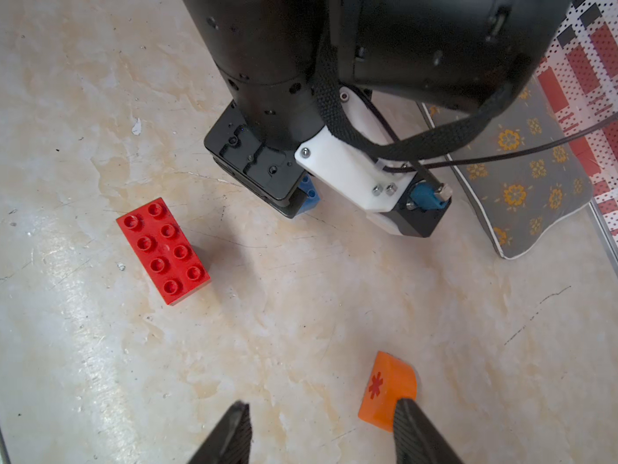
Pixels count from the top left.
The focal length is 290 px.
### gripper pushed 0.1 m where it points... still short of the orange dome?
Yep

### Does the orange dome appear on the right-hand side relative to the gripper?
Yep

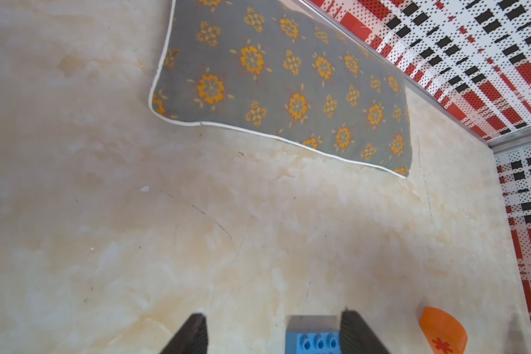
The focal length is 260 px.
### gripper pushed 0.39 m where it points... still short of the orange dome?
Nope

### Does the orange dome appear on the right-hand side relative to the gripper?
Yep

